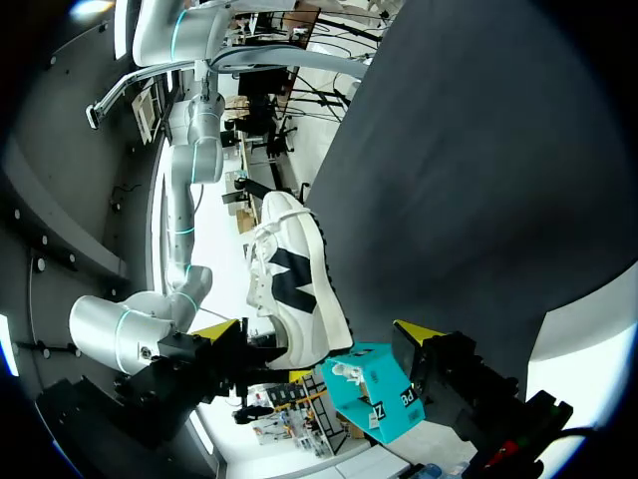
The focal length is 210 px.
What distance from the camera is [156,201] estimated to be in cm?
287.6

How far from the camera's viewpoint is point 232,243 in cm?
341.2

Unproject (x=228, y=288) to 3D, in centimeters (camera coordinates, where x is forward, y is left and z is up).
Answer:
(311.9, 140.9, -70.8)

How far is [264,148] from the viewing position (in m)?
4.35

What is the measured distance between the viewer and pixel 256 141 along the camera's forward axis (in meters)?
3.59

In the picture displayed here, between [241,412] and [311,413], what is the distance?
1.01 metres

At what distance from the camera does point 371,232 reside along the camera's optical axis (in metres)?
0.58

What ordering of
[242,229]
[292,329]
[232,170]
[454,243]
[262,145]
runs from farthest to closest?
[232,170] > [242,229] > [262,145] > [454,243] > [292,329]

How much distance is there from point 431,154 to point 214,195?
404.7 centimetres

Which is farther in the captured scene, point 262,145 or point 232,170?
point 232,170

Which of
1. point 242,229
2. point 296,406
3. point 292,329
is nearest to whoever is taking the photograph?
point 292,329

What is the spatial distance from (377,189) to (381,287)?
279mm

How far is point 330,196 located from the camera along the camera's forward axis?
76.8 cm

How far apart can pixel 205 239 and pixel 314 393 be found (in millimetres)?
3203

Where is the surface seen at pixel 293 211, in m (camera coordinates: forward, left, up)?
(0.309, 0.034, 0.050)

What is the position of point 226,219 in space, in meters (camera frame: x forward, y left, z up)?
(3.548, 1.626, 0.462)

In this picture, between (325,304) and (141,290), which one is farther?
(141,290)

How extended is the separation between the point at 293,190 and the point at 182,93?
18.914 ft

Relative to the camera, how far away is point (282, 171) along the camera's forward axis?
4109mm

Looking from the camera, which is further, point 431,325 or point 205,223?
point 205,223

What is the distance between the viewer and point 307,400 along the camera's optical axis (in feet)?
7.47

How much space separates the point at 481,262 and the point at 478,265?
1.1cm

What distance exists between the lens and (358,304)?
719mm
